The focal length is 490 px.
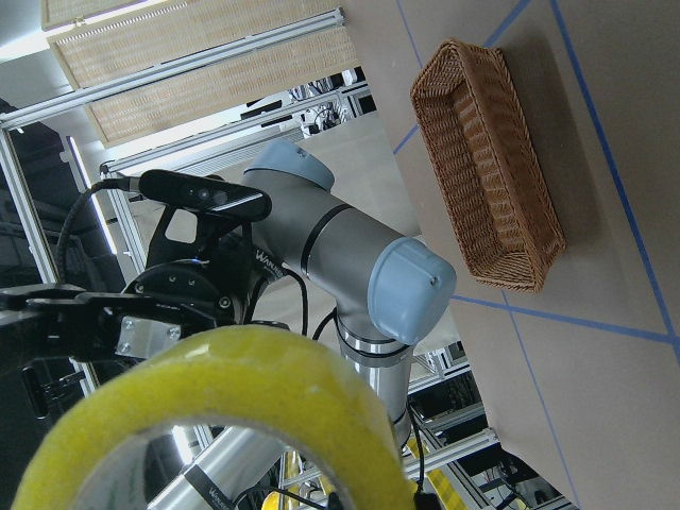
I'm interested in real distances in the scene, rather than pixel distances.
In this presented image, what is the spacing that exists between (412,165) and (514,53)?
546 millimetres

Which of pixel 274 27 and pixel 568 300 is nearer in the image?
pixel 568 300

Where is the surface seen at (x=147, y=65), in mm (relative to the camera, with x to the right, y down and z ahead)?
(-624, -609, 1584)

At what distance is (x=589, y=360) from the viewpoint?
0.692 m

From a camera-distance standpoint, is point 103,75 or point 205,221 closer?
point 205,221

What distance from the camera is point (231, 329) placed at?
137 mm

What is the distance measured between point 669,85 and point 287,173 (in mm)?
329

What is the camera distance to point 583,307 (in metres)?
0.653

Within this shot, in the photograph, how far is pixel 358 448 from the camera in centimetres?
11.0

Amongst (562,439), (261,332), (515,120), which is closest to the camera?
(261,332)

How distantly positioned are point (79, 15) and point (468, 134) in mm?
1372

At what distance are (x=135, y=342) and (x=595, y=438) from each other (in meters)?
0.725

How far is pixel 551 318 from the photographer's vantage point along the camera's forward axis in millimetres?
756

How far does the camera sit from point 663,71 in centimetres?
40.2

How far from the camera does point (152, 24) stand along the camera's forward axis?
1.541 metres

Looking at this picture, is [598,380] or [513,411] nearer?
[598,380]

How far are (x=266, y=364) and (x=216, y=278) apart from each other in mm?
254

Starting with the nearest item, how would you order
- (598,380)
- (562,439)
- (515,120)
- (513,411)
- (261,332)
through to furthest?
(261,332) → (515,120) → (598,380) → (562,439) → (513,411)

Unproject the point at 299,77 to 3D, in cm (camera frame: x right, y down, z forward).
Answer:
(-14.4, -61.6, 171.2)

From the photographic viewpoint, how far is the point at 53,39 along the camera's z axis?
1.517 metres

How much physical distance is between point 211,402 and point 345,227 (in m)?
0.303

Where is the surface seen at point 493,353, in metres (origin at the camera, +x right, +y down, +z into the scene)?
(0.335, 0.219, 1.072)

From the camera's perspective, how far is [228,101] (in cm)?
171.5
